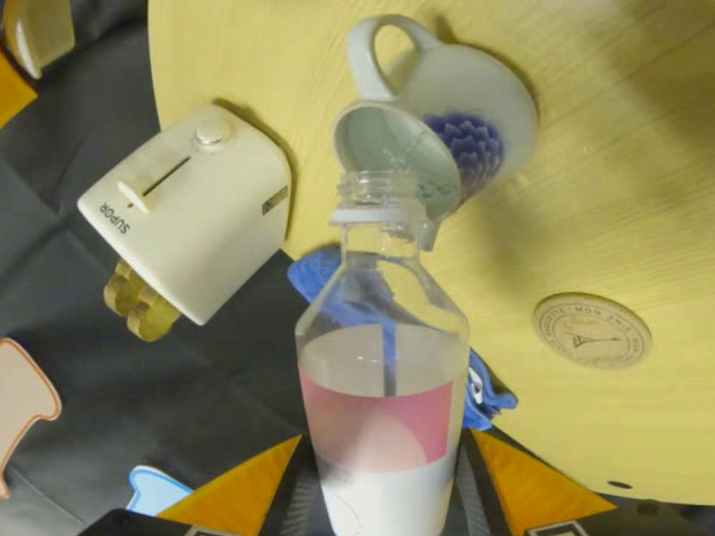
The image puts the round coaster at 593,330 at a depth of 26.0 centimeters.
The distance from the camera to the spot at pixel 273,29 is 22.1 centimeters.
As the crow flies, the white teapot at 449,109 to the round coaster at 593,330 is 24.8 centimeters.
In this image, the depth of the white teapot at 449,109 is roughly 12.8 centimeters.
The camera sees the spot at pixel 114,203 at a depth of 24.3 centimeters.
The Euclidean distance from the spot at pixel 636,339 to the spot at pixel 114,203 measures 44.2 centimeters.
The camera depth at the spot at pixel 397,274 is 11.1 centimeters.
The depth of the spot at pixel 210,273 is 32.2 centimeters.
